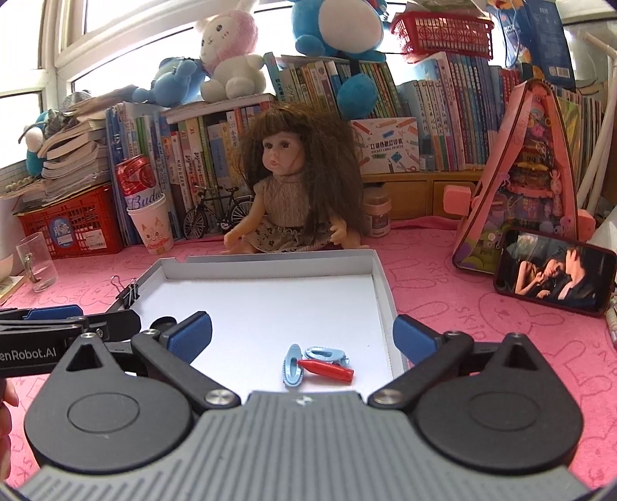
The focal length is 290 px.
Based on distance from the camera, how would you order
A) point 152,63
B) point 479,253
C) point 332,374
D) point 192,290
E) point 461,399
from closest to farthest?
1. point 461,399
2. point 332,374
3. point 479,253
4. point 192,290
5. point 152,63

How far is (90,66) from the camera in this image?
55.6 cm

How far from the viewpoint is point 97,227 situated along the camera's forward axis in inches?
19.92

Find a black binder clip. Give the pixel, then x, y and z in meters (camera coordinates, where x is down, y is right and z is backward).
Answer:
[129, 291], at (0.056, -0.215, -0.303)

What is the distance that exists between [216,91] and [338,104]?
236 millimetres

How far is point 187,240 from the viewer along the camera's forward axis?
525 millimetres

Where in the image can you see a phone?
(555, 272)

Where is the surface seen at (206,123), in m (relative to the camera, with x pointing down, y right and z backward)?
(-0.233, -0.189, -0.491)

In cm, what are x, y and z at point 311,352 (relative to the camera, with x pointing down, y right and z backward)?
(9.0, 0.5, -23.2)

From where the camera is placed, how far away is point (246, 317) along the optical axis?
0.30 meters

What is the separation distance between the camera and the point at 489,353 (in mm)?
75

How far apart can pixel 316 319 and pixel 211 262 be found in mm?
171

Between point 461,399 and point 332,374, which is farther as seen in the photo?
point 332,374

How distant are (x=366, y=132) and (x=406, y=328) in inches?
16.27

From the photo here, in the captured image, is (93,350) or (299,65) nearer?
(93,350)

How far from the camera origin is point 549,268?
9.48 inches

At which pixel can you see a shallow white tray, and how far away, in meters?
(382, 278), 0.297 meters

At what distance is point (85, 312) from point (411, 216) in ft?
1.84

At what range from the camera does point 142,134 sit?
0.48m

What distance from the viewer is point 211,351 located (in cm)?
25.6
